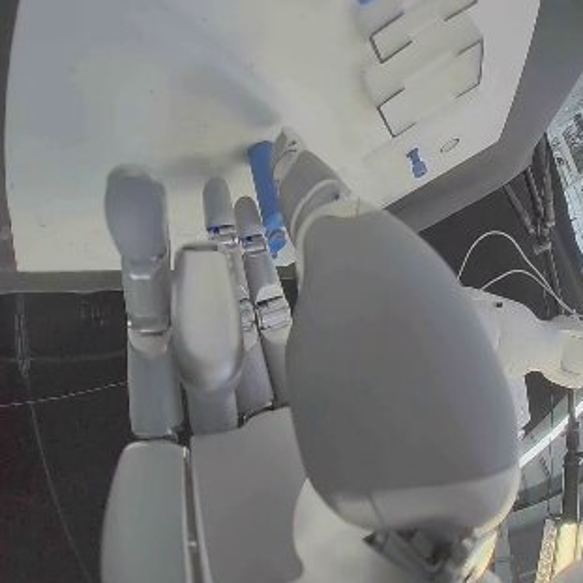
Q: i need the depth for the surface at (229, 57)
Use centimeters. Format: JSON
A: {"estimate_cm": 8.7}
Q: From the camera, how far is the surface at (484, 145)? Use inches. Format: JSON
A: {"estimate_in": 9.3}
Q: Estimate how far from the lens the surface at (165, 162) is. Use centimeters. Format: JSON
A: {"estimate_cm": 13.2}
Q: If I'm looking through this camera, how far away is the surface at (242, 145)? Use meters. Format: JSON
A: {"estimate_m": 0.142}
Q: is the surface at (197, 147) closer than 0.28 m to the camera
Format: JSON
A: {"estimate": true}
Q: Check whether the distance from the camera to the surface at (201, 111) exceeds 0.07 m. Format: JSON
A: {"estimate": true}
